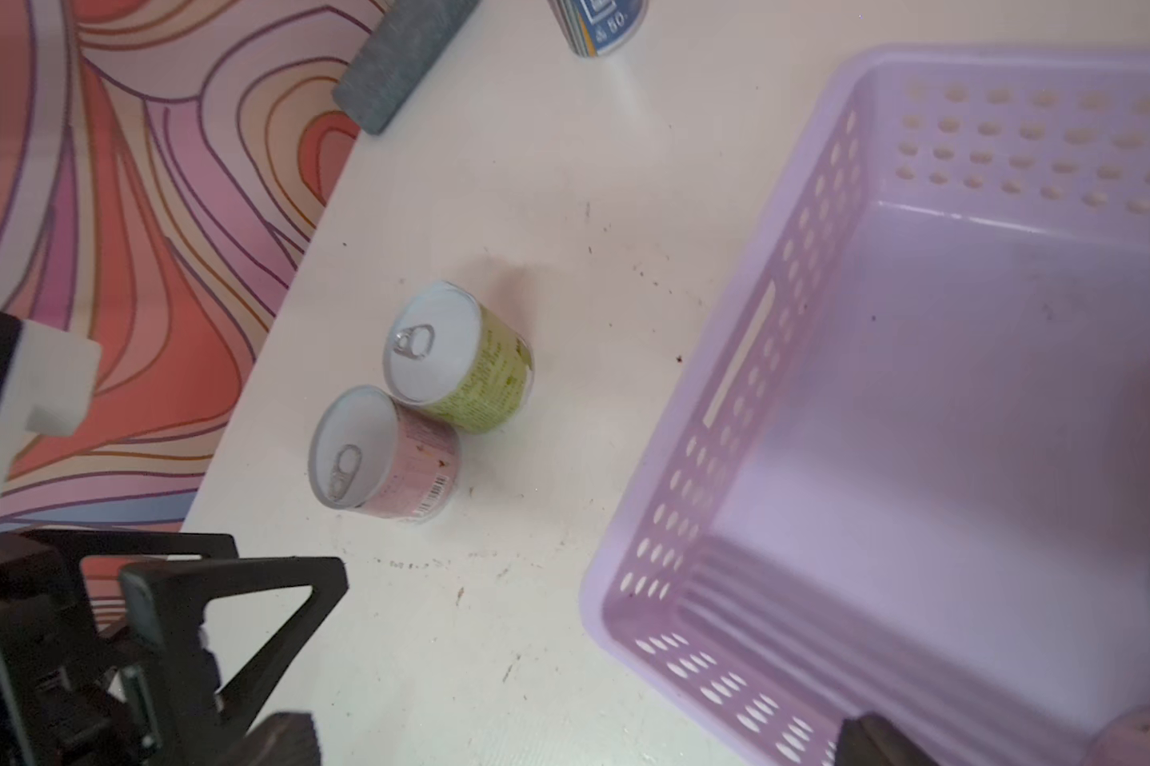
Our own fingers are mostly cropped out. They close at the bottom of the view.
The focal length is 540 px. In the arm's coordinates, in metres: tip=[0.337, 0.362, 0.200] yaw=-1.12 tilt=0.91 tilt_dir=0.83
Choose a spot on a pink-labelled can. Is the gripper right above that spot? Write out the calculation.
Pink-labelled can: at (384, 452)
Going straight down, the gripper lands at: (728, 699)
Error right in the image ~ -0.197 m
Error up in the image ~ 0.121 m
Image right, in the arm's axes = (cos(yaw), sin(yaw)) = (cos(-1.12), sin(-1.12)) = (0.436, -0.900)
Image up, in the arm's axes = (-sin(yaw), cos(yaw)) = (0.900, 0.436)
Move = error right * image right + error up * image up = -0.197 * (0.436, -0.900) + 0.121 * (0.900, 0.436) = (0.023, 0.230) m
Goal = tip + move = (0.337, 0.362) + (0.023, 0.230) = (0.360, 0.592) m
Distance to move = sqrt(0.023**2 + 0.230**2) = 0.231 m
Lined up (within 0.02 m)? 0.231 >= 0.02, so no
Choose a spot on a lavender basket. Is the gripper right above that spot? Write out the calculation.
Lavender basket: at (757, 360)
Going straight down, the gripper lands at: (728, 699)
Error right in the image ~ 0.021 m
Error up in the image ~ 0.135 m
Image right, in the arm's axes = (cos(yaw), sin(yaw)) = (cos(-1.12), sin(-1.12)) = (0.436, -0.900)
Image up, in the arm's axes = (-sin(yaw), cos(yaw)) = (0.900, 0.436)
Move = error right * image right + error up * image up = 0.021 * (0.436, -0.900) + 0.135 * (0.900, 0.436) = (0.131, 0.040) m
Goal = tip + move = (0.337, 0.362) + (0.131, 0.040) = (0.468, 0.402) m
Distance to move = sqrt(0.131**2 + 0.040**2) = 0.137 m
Lined up (within 0.02 m)? 0.137 >= 0.02, so no
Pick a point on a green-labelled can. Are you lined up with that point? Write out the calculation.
Green-labelled can: at (461, 360)
Going straight down, the gripper lands at: (728, 699)
Error right in the image ~ -0.142 m
Error up in the image ~ 0.165 m
Image right, in the arm's axes = (cos(yaw), sin(yaw)) = (cos(-1.12), sin(-1.12)) = (0.436, -0.900)
Image up, in the arm's axes = (-sin(yaw), cos(yaw)) = (0.900, 0.436)
Move = error right * image right + error up * image up = -0.142 * (0.436, -0.900) + 0.165 * (0.900, 0.436) = (0.087, 0.200) m
Goal = tip + move = (0.337, 0.362) + (0.087, 0.200) = (0.424, 0.562) m
Distance to move = sqrt(0.087**2 + 0.200**2) = 0.218 m
Lined up (within 0.02 m)? 0.218 >= 0.02, so no
